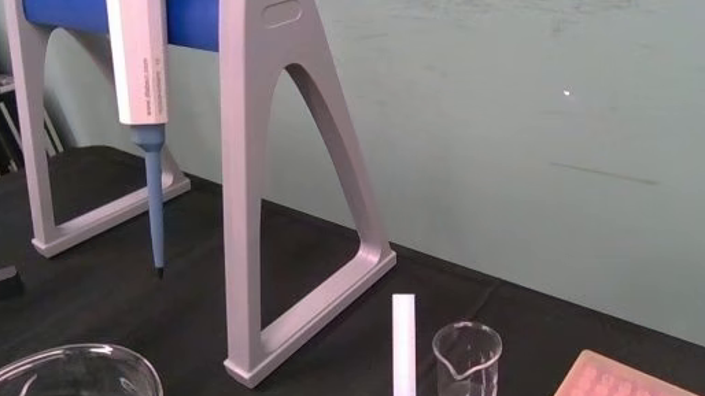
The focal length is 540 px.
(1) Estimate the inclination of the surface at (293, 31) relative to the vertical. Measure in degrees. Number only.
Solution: 0
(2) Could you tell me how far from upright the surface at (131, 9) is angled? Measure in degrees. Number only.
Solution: 6
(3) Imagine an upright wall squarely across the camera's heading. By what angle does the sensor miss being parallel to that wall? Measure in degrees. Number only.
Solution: 30
